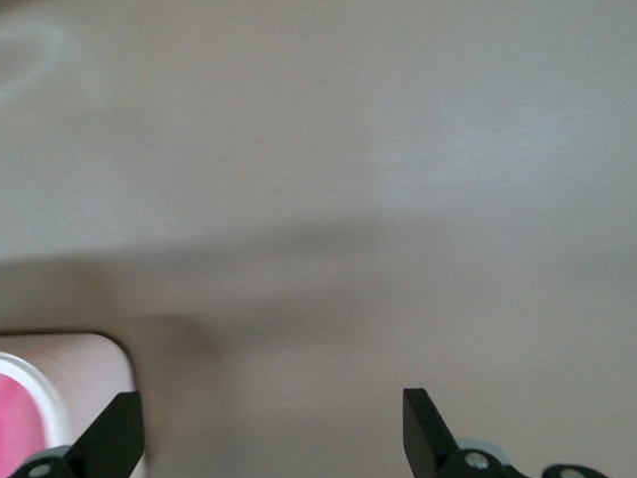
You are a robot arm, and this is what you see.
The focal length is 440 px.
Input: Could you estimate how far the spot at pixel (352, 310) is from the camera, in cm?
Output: Approximately 43.3 cm.
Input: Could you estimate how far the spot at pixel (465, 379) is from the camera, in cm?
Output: Approximately 42.1 cm.
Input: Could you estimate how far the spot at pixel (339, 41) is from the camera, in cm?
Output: Approximately 40.8 cm.
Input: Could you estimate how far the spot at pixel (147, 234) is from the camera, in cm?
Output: Approximately 46.3 cm.
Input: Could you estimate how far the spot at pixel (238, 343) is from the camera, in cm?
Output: Approximately 45.8 cm.
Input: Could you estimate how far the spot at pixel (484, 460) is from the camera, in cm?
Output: Approximately 10.4 cm.
